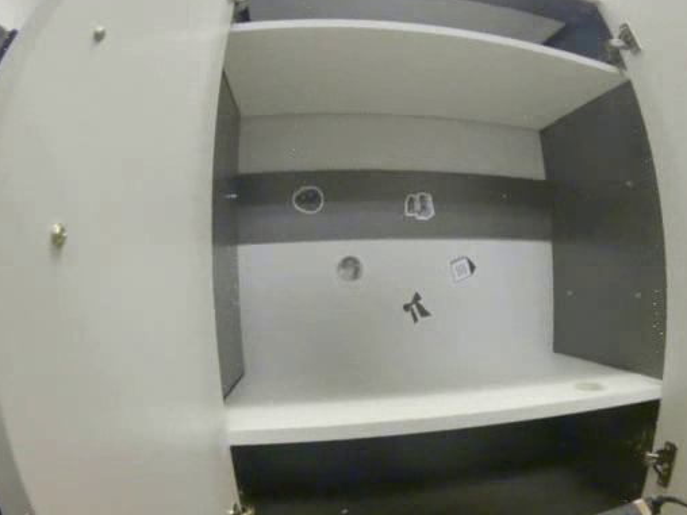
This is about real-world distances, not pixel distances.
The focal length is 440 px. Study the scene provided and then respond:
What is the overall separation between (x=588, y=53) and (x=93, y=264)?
683 millimetres

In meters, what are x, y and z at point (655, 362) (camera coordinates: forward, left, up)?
(0.384, -0.355, -0.115)

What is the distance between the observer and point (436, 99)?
0.577m

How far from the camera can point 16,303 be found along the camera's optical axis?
3.61 inches

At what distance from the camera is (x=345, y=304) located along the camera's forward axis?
1.919 feet

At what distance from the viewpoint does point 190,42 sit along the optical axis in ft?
0.808

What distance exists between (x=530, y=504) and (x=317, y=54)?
0.668m

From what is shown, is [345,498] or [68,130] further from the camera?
[345,498]

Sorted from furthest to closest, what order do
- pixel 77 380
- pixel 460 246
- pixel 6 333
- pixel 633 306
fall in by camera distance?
1. pixel 460 246
2. pixel 633 306
3. pixel 77 380
4. pixel 6 333

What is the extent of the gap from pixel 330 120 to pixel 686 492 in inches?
27.76

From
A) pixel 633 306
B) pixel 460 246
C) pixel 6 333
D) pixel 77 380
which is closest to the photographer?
pixel 6 333

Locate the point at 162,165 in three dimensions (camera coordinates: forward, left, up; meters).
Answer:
(0.219, 0.097, 0.061)

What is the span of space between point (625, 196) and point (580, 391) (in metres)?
0.290

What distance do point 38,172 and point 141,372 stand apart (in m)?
0.112

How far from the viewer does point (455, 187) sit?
24.25 inches

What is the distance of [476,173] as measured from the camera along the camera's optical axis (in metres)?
0.621

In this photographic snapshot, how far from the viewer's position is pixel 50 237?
11.2 cm

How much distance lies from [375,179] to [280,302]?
23.6 centimetres

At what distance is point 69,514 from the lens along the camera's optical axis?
8.9cm

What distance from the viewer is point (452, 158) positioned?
0.621m

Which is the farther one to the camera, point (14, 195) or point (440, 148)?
point (440, 148)

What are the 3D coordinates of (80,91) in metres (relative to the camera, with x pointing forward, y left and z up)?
(0.123, 0.092, 0.074)

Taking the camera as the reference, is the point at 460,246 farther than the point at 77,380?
Yes
